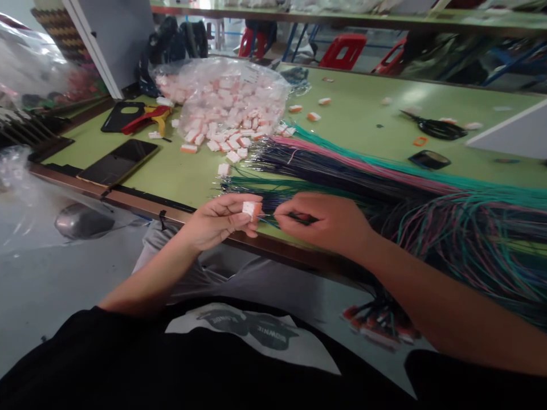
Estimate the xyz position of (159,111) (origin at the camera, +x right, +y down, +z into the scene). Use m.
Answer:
(-0.267, -0.305, 0.374)

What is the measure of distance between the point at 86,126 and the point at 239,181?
1.398ft

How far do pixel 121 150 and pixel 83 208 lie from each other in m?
0.583

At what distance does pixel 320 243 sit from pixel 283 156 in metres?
0.262

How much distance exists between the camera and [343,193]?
0.379 meters

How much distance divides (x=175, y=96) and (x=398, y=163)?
1.747 ft

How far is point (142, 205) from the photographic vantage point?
24.5 cm

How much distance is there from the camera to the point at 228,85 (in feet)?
1.431

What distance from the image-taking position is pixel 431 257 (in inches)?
12.63

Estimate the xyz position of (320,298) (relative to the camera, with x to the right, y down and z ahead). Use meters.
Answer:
(0.092, 0.263, 0.445)

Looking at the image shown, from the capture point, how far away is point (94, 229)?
1.256ft

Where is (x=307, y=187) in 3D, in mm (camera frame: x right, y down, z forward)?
(57, -41, 369)

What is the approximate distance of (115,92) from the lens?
1.241 feet

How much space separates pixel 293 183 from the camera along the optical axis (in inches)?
14.49

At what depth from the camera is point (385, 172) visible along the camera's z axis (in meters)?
0.445

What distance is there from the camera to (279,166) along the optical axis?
38.2cm
